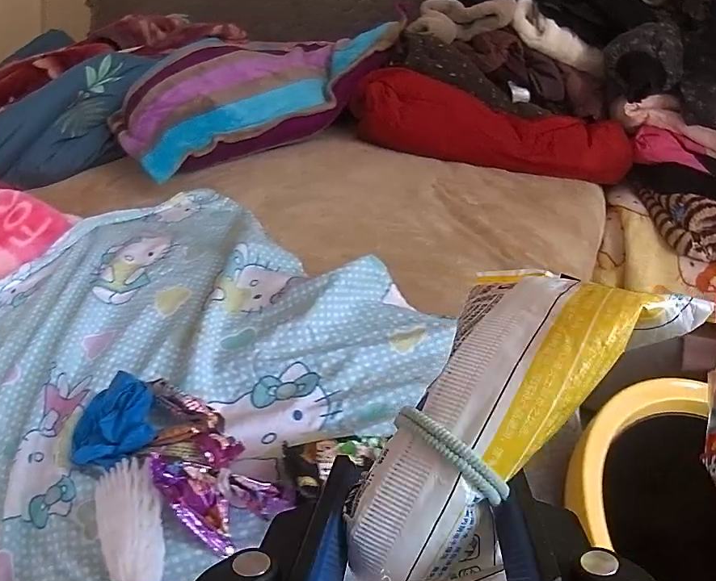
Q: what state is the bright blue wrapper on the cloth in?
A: crumpled up
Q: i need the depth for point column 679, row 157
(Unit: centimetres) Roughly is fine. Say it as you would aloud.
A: seventy-five centimetres
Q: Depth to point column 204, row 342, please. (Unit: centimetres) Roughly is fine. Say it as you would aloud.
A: thirty-five centimetres
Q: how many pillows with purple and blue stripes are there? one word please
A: one
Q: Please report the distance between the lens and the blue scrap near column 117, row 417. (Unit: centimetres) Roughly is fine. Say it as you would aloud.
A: twenty-seven centimetres
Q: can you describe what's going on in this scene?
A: a gripper is holding a yellow and white plastic packet in front of a messy bed or couch. there's a light blue hello kitty cloth with crumpled shiny wrappers on it, and a yellow-rimmed bin sits off to the right. pillows, clothes and blankets are piled up at the back.
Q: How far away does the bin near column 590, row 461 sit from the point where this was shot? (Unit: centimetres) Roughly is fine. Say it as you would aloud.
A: twenty-five centimetres
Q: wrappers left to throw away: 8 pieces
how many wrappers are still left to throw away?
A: there are 8 pieces left to throw away.
